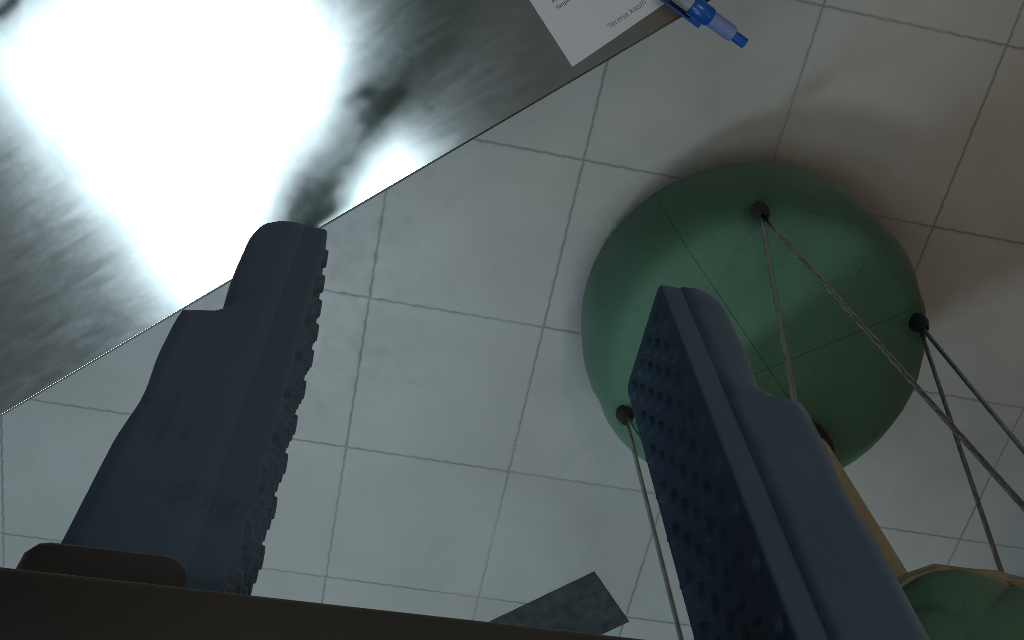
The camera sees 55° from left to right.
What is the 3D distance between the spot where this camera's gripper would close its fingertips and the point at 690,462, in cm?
4.4

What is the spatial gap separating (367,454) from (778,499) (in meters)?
1.704

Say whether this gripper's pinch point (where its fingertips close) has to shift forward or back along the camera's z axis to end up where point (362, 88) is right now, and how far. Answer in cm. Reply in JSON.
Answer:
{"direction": "forward", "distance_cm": 40.8}

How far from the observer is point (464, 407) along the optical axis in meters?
1.736

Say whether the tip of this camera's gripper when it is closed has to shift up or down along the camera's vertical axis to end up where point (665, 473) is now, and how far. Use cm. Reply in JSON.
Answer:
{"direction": "down", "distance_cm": 2.2}

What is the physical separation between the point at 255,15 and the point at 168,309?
0.193 m

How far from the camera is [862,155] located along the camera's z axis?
156.5cm

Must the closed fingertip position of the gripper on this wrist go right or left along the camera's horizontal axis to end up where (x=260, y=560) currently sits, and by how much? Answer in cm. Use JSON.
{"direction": "left", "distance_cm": 2.3}

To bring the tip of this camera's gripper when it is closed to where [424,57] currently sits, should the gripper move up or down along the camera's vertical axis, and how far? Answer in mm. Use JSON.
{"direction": "up", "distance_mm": 148}

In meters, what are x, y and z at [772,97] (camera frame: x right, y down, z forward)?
(0.406, -0.347, 1.520)

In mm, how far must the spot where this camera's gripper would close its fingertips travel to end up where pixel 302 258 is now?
32

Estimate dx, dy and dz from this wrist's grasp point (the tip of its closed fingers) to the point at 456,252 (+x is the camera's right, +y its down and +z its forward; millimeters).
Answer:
(-88, -110, 1457)

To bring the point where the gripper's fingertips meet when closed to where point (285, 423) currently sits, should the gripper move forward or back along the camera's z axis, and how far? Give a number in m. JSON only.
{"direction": "back", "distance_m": 0.042}

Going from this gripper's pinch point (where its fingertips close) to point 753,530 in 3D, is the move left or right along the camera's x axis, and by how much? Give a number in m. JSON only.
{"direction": "right", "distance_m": 0.030}

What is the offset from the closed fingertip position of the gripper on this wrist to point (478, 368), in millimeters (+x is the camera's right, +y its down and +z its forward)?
(-54, 86, 1551)

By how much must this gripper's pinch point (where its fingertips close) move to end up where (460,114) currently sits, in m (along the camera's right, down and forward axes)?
(-0.026, -0.119, 0.417)

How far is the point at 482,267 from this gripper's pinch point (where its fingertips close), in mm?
1474

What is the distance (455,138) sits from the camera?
575mm

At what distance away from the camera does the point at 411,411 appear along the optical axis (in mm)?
1735

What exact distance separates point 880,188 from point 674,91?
0.385 m
